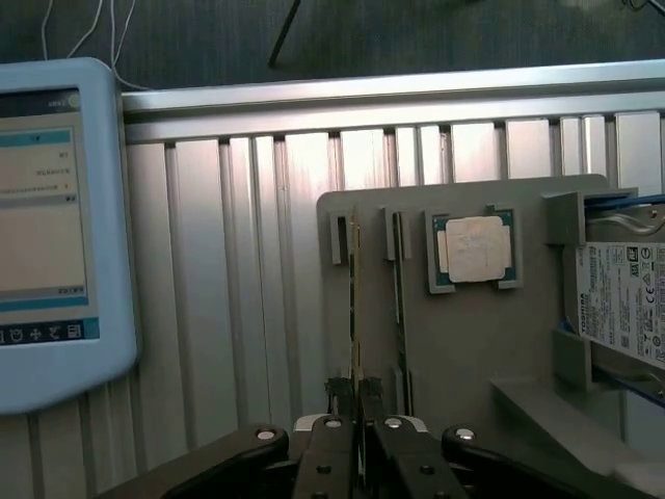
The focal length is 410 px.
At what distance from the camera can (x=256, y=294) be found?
0.299m

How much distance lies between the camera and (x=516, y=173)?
293 millimetres

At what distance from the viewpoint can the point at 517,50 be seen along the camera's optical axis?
1.114 metres

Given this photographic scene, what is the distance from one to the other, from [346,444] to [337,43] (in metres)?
1.194

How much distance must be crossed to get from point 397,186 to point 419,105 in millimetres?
60

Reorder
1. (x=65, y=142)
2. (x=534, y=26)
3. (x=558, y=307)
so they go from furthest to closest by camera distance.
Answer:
(x=534, y=26), (x=558, y=307), (x=65, y=142)

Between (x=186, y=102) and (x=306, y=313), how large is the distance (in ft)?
0.571

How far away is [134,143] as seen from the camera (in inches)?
11.61

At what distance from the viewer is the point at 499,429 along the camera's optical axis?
0.956ft

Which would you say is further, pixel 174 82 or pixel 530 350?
pixel 174 82

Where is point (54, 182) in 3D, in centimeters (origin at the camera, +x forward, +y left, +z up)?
(26.6, 18.2, 4.7)

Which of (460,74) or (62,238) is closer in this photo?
(62,238)

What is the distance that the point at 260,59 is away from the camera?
1119mm

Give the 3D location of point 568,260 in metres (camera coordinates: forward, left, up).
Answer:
(0.270, -0.158, -0.004)

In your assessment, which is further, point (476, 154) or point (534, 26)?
point (534, 26)

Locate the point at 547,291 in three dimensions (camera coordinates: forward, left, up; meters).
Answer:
(0.287, -0.152, -0.026)

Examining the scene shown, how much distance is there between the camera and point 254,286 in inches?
11.75

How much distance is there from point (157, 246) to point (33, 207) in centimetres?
8.0

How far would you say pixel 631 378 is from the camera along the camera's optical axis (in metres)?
0.222

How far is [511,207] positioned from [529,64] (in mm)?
1062

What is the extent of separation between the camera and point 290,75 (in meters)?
1.116

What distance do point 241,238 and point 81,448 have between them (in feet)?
0.651

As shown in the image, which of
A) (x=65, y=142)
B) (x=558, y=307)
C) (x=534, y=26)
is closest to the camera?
(x=65, y=142)
